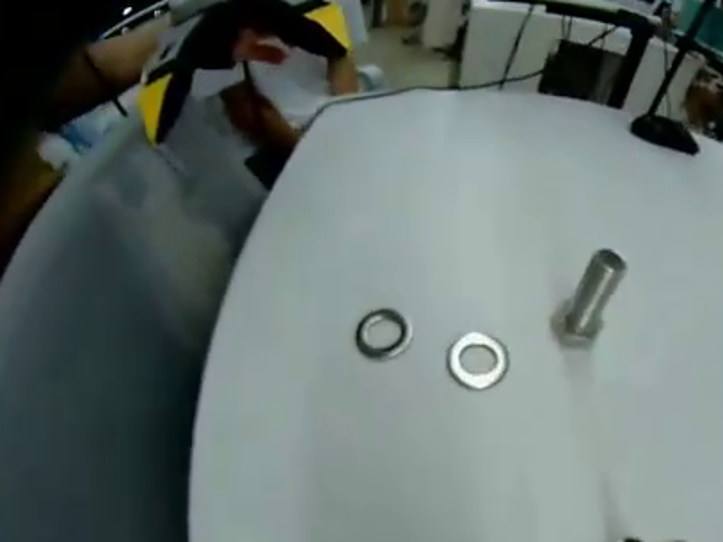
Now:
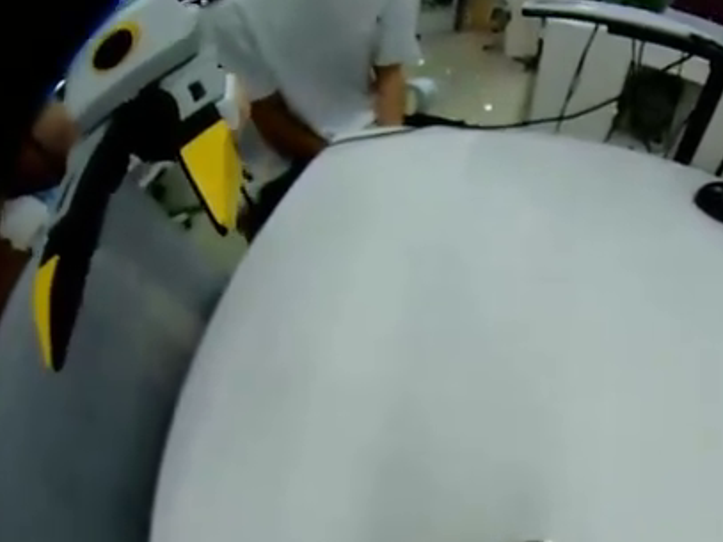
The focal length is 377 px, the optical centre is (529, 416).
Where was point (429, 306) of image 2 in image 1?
[459, 185]
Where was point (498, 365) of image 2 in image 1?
[520, 213]
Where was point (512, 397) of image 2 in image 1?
[535, 229]
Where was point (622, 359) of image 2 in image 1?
[602, 212]
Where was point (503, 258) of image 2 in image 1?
[503, 160]
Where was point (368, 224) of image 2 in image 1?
[391, 146]
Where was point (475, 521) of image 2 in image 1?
[530, 296]
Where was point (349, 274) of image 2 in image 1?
[387, 173]
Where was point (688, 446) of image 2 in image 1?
[661, 259]
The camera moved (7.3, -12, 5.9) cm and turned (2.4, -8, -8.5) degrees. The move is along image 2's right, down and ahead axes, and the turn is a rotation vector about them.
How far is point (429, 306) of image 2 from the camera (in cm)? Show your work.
In image 1: (459, 185)
Lens distortion: too large to triangulate
Estimated depth ≈ 23.0 cm
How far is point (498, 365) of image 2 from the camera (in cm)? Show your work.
In image 1: (520, 213)
Lens distortion: too large to triangulate
Estimated depth ≈ 21.9 cm
